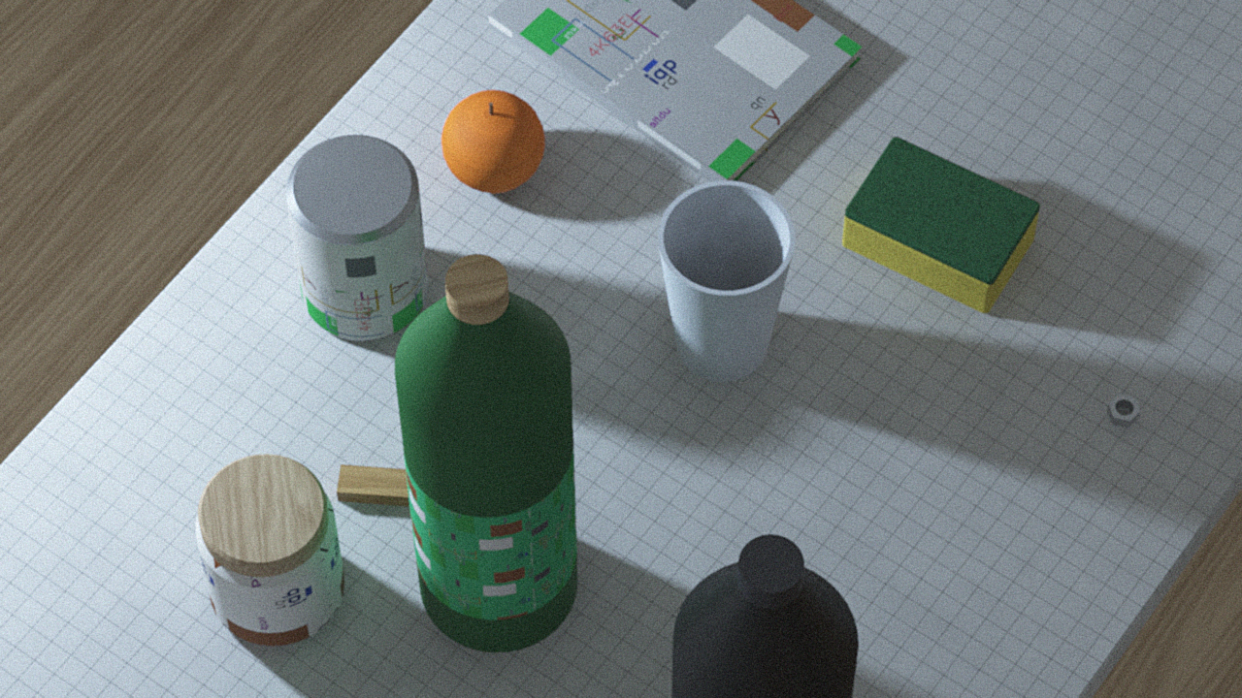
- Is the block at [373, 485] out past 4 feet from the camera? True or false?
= true
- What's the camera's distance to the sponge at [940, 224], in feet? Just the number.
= 6.5
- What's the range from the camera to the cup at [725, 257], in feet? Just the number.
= 6.4
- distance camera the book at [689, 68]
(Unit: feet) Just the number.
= 6.8
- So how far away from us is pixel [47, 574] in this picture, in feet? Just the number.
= 6.3
